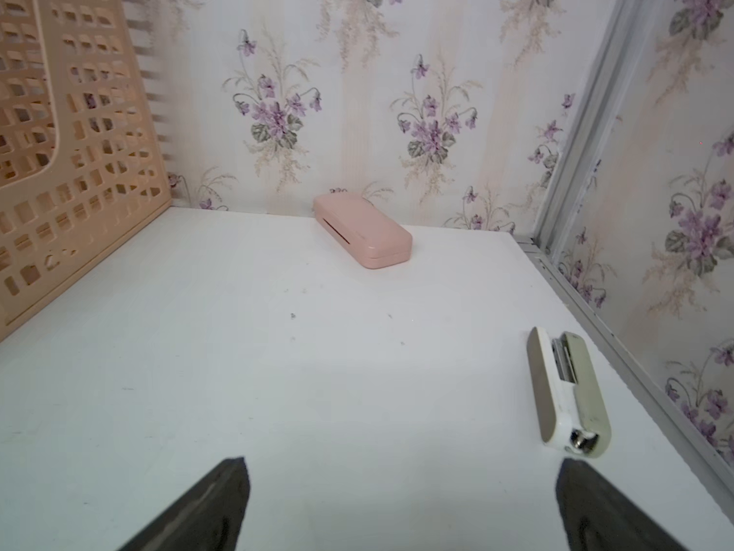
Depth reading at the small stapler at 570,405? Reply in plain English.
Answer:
By my estimate, the small stapler at 570,405 is 23 cm from the camera.
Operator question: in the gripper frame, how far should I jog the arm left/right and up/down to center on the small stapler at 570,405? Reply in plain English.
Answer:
In the tool frame, pointing the fingers straight at the small stapler at 570,405 calls for a shift of 12 cm right and 8 cm down.
